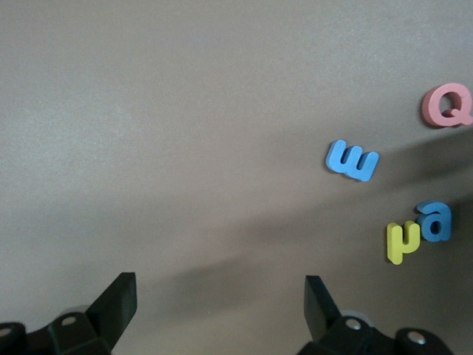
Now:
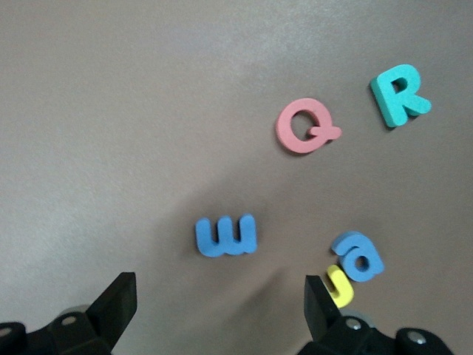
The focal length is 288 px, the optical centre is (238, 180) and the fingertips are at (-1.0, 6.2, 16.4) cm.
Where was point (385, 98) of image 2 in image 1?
out of view
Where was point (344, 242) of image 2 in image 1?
[431, 205]
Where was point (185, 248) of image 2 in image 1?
[316, 155]
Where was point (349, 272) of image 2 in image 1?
[423, 229]
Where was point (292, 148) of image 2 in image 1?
[432, 118]
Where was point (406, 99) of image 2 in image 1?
out of view
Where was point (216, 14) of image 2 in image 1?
out of view
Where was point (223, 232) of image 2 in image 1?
[352, 157]
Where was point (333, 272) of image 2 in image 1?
[412, 224]
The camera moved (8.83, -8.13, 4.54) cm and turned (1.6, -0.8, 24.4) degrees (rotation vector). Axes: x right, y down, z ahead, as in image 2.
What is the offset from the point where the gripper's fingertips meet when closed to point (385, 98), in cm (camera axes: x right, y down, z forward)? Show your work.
Match in image 1: out of view, so can't triangulate
Estimated depth ~ 17.3 cm
Right of the camera = (x - centre x) * depth / focal length = (385 - 238) * 17.3 / 288 = 8.8 cm
Down from the camera = (y - centre y) * depth / focal length = (98 - 180) * 17.3 / 288 = -4.9 cm
Offset = (right, down, depth) - fingertips = (8.8, -4.9, 17.3) - (-1.0, 6.2, 16.4) = (9.8, -11.1, 0.9) cm
Between the fingers? no
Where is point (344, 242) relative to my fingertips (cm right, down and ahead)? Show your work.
Match in image 1: (431, 205)
Lens distortion: small
With the camera's turn undone = (431, 205) rotated by (-1.6, 0.8, -24.4) degrees = (431, 130)
Shift in y = 130 - 242 = -112 px
Pixels from centre = 130 - 180 = -50 px
Depth = (focal length * move down - pixels from centre * move ahead) / shift = (288 * (-8.13) - (-50) * 4.54) / (-112) = (-2341.44 - (-227)) / (-112) = -2114.44 / (-112) = 18.9 cm
Right of the camera = (x - centre x) * depth / focal length = (344 - 238) * 18.9 / 288 = 7.0 cm
Down from the camera = (y - centre y) * depth / focal length = (242 - 180) * 18.9 / 288 = 4.1 cm
Offset = (right, down, depth) - fingertips = (7.0, 4.1, 18.9) - (-1.0, 6.2, 16.4) = (8.0, -2.1, 2.5) cm
Between the fingers? no
